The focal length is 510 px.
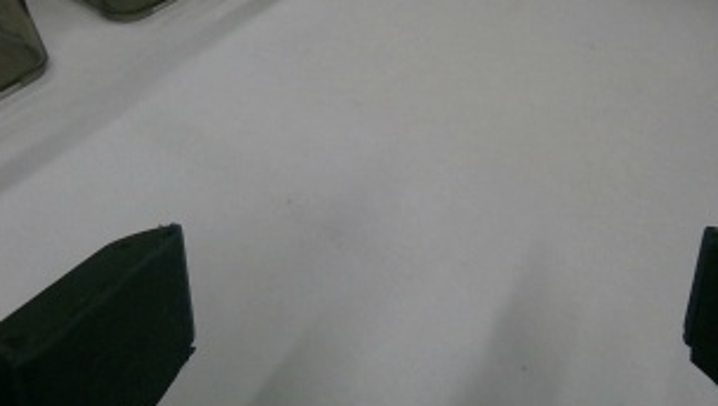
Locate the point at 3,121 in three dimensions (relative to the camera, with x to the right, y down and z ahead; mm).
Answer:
(-107, -25, 160)

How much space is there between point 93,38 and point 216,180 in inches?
3.23

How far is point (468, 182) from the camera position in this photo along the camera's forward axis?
16.7 centimetres

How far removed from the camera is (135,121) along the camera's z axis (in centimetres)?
16.7

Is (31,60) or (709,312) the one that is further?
(31,60)

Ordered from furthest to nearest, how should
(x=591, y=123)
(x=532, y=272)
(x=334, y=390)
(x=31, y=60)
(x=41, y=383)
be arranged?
(x=591, y=123) → (x=31, y=60) → (x=532, y=272) → (x=334, y=390) → (x=41, y=383)

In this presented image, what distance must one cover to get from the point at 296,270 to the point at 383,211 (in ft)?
0.109

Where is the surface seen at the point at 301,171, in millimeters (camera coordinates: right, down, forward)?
(-18, -10, 162)

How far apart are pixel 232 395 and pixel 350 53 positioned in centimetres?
13.6

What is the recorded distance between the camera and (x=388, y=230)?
152mm

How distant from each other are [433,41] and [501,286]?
118 mm

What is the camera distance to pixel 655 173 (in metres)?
0.181

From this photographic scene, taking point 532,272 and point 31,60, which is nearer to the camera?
point 532,272

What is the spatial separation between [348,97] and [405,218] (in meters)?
0.056

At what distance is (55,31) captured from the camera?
19.0 cm

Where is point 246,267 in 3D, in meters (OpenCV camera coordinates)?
(-0.030, 0.017, 0.139)

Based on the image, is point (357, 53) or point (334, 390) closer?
point (334, 390)

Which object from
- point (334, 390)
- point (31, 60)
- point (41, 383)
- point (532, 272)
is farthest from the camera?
point (31, 60)

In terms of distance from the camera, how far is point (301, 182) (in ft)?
0.522

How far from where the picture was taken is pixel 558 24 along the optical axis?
0.238 meters

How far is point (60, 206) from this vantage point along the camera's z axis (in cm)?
14.4

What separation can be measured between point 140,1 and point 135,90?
43mm

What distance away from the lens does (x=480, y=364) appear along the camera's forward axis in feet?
0.421
